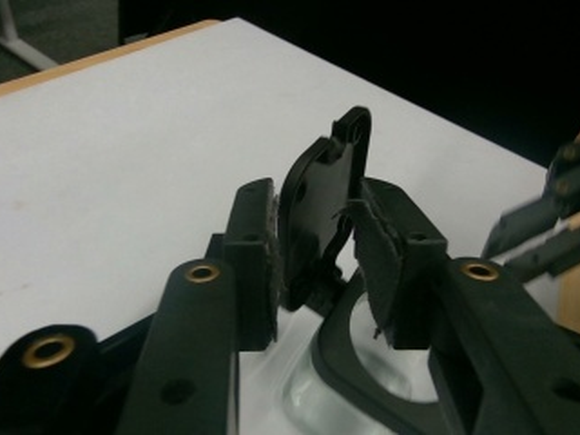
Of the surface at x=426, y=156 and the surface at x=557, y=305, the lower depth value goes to the surface at x=557, y=305.
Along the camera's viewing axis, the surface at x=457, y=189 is forty-two centimetres out.
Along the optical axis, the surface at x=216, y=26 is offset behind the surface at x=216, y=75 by ten centimetres.
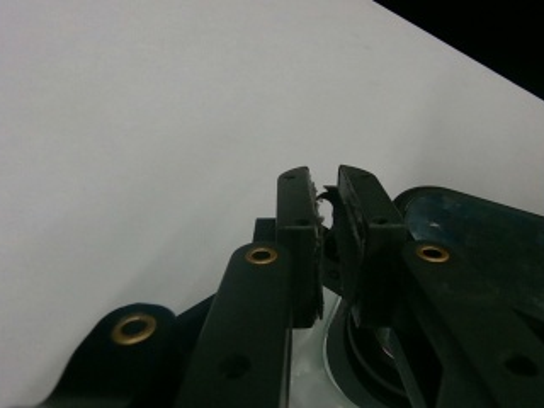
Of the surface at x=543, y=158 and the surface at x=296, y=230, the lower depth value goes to the surface at x=296, y=230.
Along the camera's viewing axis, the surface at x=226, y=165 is twenty-three centimetres out.
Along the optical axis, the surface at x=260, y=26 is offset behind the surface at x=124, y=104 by ten centimetres.
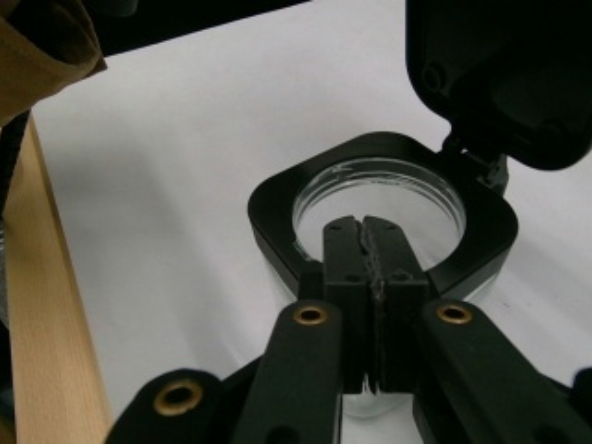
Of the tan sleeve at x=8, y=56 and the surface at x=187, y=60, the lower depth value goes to the tan sleeve at x=8, y=56.
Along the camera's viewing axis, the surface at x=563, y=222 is twenty-two centimetres out.
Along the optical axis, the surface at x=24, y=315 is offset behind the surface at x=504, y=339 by seventeen centimetres.
